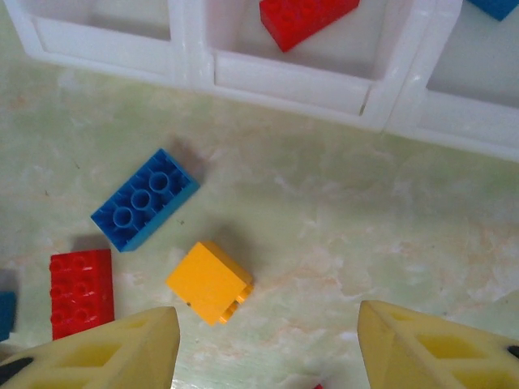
What's the biggest dimension of the blue brick at column 160, row 185?
Around 0.065 meters long.
Quick check: how far is the blue lego at column 8, row 297 from the blue brick at column 160, row 185?
approx 0.135 meters
Before the grasp: does the blue brick at column 160, row 185 fit within a 0.02 meters grip aperture? True or false?
False.
If I'm looking through this camera, how far away is the orange-yellow lego at column 208, row 279?
Approximately 0.182 meters.
